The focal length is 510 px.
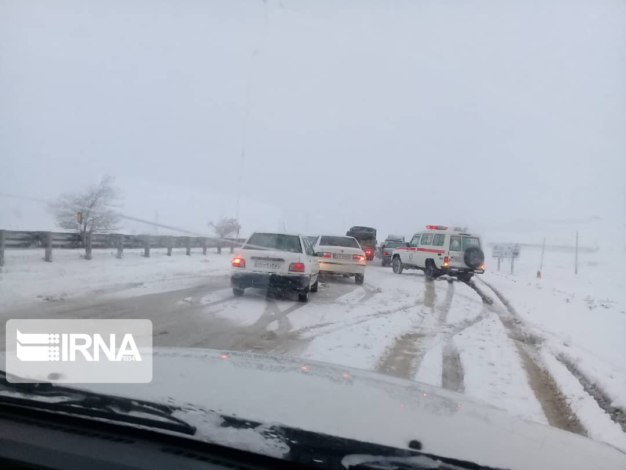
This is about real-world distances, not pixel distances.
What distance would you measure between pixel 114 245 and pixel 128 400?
1734 centimetres

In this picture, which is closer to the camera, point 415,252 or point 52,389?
point 52,389

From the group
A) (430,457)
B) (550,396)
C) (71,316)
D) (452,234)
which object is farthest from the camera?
(452,234)

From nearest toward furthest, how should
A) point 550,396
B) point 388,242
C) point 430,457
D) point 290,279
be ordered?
point 430,457, point 550,396, point 290,279, point 388,242

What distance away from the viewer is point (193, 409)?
2.46 meters

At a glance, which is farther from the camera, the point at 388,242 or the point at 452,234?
the point at 388,242

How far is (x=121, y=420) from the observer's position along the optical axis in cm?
244

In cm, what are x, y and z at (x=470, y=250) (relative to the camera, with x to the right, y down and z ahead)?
(558, 56, 1806)

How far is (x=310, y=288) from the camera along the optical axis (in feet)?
40.9

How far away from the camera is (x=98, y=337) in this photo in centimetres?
545

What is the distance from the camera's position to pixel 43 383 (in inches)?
108

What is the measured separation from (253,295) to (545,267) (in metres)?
22.0

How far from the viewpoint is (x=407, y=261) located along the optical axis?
21.5m

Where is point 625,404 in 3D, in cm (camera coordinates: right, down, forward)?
(313, 170, 512)

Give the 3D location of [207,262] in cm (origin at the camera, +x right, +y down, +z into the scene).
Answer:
(-447, 117, 2164)

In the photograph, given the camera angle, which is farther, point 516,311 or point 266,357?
point 516,311

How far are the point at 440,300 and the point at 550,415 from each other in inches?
345

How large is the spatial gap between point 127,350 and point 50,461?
1.79 m

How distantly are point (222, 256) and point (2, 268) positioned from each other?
43.1 feet

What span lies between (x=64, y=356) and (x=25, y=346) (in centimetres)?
77

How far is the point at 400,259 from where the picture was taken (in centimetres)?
2233

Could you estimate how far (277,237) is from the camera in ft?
38.9

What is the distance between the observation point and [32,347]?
4172 millimetres
